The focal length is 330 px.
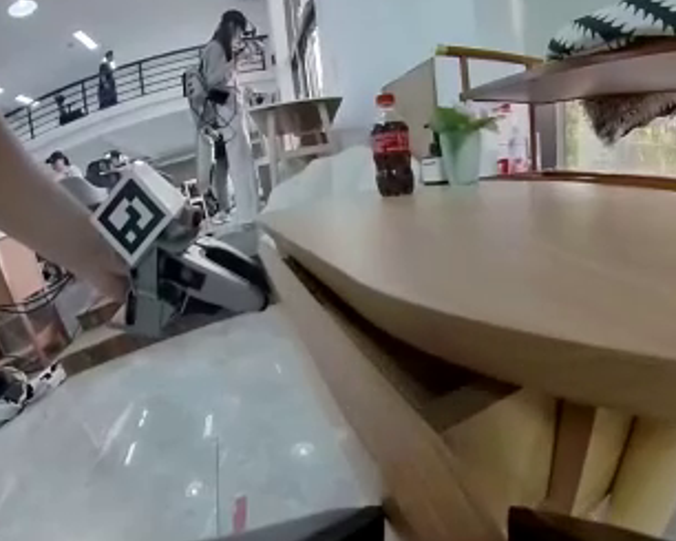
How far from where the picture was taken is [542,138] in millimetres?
1191

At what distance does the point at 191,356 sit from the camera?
4.286 feet

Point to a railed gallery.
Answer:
[164, 65]

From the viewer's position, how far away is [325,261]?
151 millimetres

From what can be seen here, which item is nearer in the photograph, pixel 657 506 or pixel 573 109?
pixel 657 506

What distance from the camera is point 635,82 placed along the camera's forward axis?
0.48 meters

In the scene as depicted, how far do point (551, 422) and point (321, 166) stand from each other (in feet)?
6.58

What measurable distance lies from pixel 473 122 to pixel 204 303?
51.6 cm

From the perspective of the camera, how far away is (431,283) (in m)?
0.11

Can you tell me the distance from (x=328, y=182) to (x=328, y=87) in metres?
1.69

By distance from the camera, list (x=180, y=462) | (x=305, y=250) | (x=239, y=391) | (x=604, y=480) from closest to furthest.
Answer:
1. (x=604, y=480)
2. (x=305, y=250)
3. (x=180, y=462)
4. (x=239, y=391)

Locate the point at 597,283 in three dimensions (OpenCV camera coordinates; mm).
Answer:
(88, 1, 93)

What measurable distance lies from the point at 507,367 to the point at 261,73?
779.8cm

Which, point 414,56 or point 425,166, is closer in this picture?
point 425,166

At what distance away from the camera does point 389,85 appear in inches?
73.67

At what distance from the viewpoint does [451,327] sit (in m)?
0.08

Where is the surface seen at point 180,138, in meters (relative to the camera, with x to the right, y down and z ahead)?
(-3.198, -2.667, 6.862)

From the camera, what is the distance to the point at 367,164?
1.85 meters
